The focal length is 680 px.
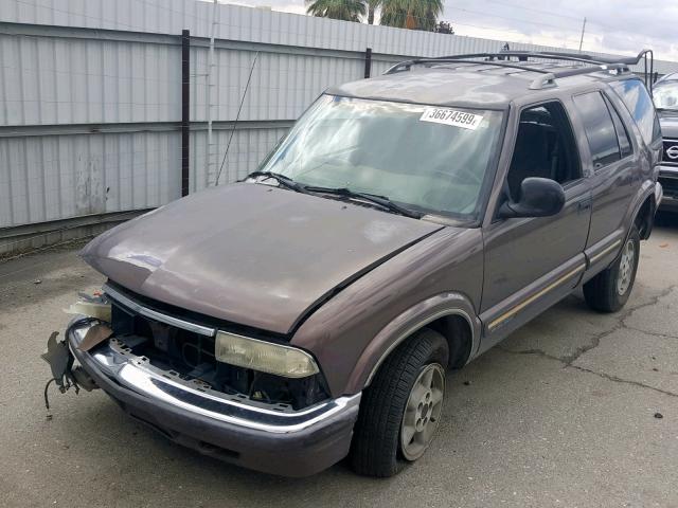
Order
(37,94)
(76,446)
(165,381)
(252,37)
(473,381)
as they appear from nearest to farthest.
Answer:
1. (165,381)
2. (76,446)
3. (473,381)
4. (37,94)
5. (252,37)

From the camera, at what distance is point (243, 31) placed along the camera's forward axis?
8.24m

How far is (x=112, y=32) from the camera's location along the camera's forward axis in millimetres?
7004

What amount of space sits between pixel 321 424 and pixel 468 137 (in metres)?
1.99

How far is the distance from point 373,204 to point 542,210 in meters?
0.92

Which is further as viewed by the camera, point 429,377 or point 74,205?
point 74,205

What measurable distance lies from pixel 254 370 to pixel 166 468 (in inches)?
37.0

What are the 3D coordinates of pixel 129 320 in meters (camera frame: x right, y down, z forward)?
(-1.05, 0.33, 3.42)

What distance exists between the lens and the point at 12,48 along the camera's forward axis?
6.27 meters

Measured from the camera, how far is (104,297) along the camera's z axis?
3.60 meters

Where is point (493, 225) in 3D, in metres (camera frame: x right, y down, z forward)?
(0.84, -0.15, 3.74)

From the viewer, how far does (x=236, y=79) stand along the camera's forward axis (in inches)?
330

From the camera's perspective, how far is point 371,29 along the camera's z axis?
10.0m

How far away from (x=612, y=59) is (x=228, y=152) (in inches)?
180

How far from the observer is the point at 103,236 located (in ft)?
12.2

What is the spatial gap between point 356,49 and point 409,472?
24.7 feet

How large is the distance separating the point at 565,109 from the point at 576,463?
2.29 metres

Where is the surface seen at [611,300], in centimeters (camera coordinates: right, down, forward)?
(232, 39, 581)

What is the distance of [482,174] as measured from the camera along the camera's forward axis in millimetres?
3838

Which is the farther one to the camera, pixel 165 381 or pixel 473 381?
pixel 473 381

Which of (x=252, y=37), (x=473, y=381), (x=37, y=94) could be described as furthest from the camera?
(x=252, y=37)

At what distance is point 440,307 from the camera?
3371mm

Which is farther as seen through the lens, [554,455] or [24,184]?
[24,184]
